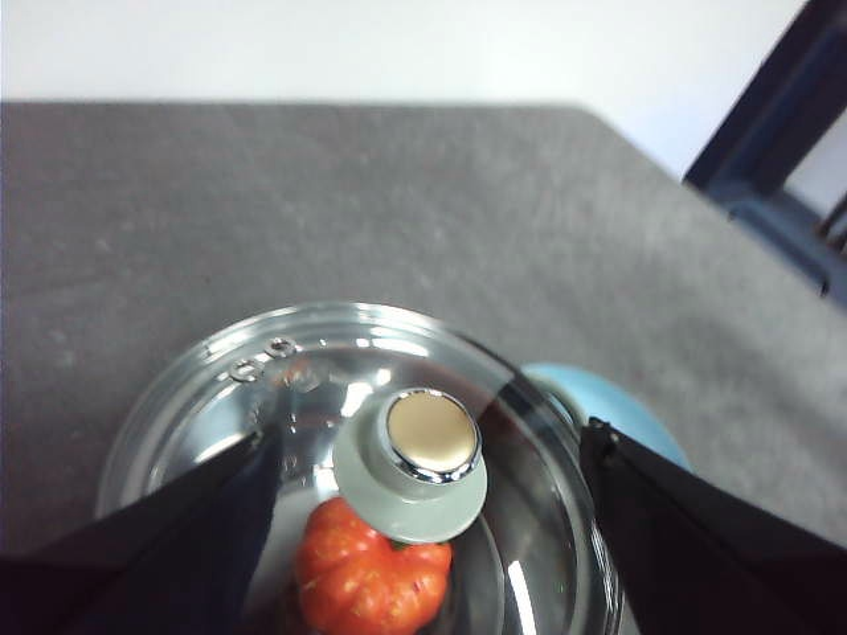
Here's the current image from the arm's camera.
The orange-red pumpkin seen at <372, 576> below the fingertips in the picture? Yes.
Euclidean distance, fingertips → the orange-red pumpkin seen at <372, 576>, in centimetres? That's about 19.4 centimetres.
